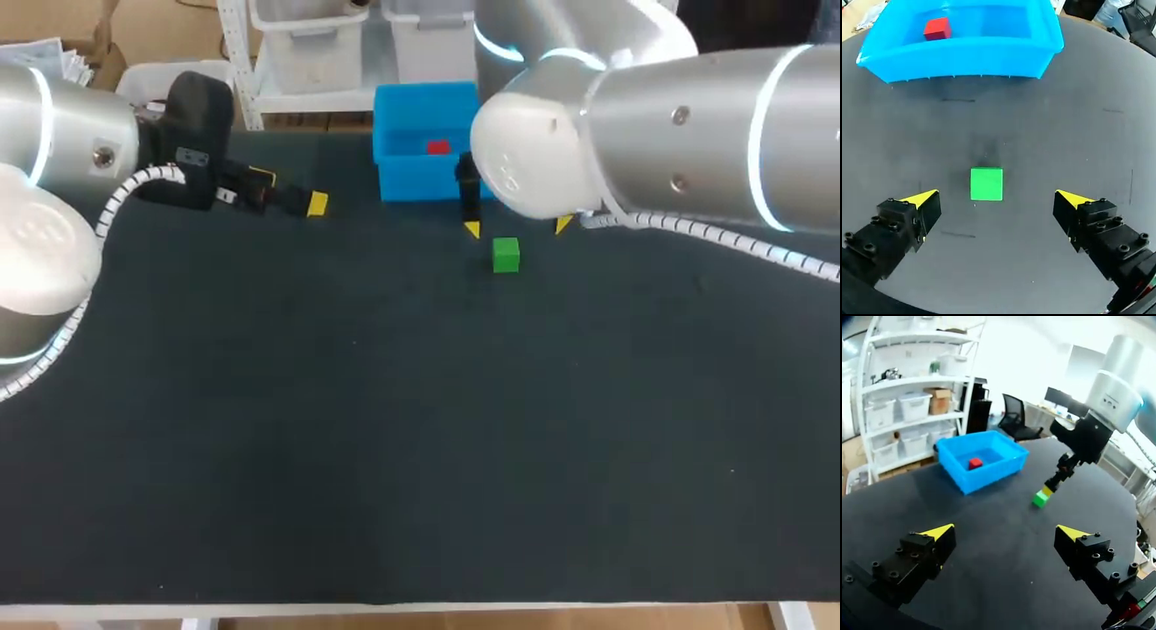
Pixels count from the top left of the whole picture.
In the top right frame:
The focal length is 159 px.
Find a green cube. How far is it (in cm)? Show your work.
Position in the image: (986, 184)
Opposite edges: (970, 184), (1002, 184)
Size in the image = 1002 - 970 = 32 px
Actual size ≈ 2.9 cm
Distance from the camera = focal length · actual size / size in the image = 159 · 2.9 / 32 = 14.4 cm
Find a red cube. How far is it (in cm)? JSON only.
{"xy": [938, 28], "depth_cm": 15.3}
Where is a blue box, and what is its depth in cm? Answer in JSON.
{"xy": [960, 57], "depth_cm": 13.8}
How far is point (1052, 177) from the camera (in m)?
0.167
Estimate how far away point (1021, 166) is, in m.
0.167
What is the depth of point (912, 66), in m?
0.140
